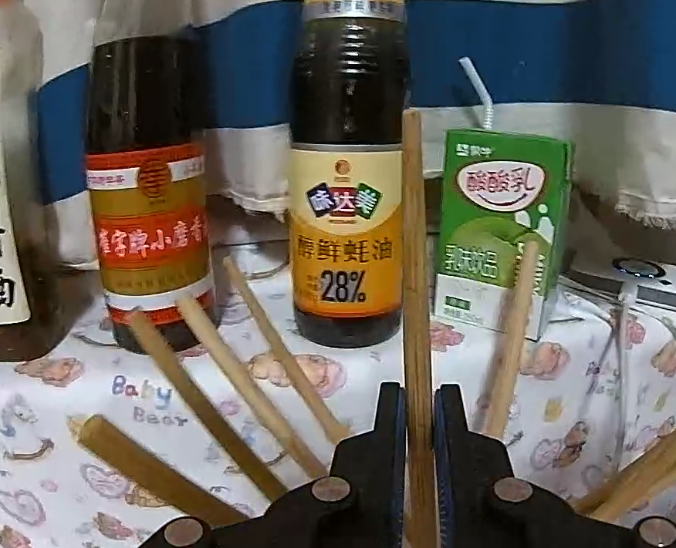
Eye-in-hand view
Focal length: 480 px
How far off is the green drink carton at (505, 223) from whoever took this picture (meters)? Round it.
approximately 0.23 m
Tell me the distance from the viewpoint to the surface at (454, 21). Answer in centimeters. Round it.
approximately 23 cm
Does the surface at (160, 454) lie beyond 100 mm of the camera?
yes
